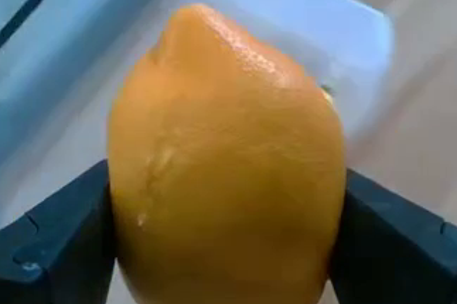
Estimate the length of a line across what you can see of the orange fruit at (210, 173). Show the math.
Real size ≈ 4.4 cm
Edge pixels: (109, 173), (344, 173)
Size in pixels = 344 - 109 = 235 px
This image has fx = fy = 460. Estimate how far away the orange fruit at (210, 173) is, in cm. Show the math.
Distance from the camera = focal length * real size / size in pixels = 460 * 4.4 / 235 = 8.6 cm
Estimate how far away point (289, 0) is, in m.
0.284
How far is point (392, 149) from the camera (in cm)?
25.2
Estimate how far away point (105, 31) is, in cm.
35.0
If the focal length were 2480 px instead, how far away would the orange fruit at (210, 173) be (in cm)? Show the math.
Distance from the camera = focal length * real size / size in pixels = 2480 * 4.4 / 235 = 46.4 cm
